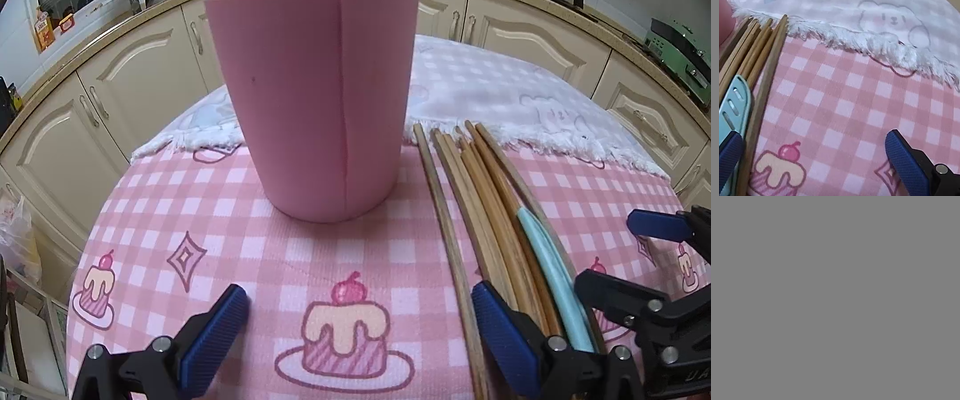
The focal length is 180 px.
The distance between the camera and the white fringed blanket @ [871, 1] comes out to 18.1 cm.
As the crow flies, the chopsticks @ [757, 54] to the white fringed blanket @ [871, 1] is 13.6 cm.
Measured in 3D, the distance from the spot at [882, 58] to the spot at [735, 151] is 13.3 cm.
The distance between the camera and the chopsticks @ [757, 54] comes out to 14.7 cm.
The camera sees the spot at [735, 151] at a depth of 9.3 cm.
The depth of the spot at [722, 7] is 13.6 cm.
distance from the spot at [890, 167] to the spot at [895, 133] is roughly 2.5 cm
The depth of the spot at [884, 33] is 15.9 cm.
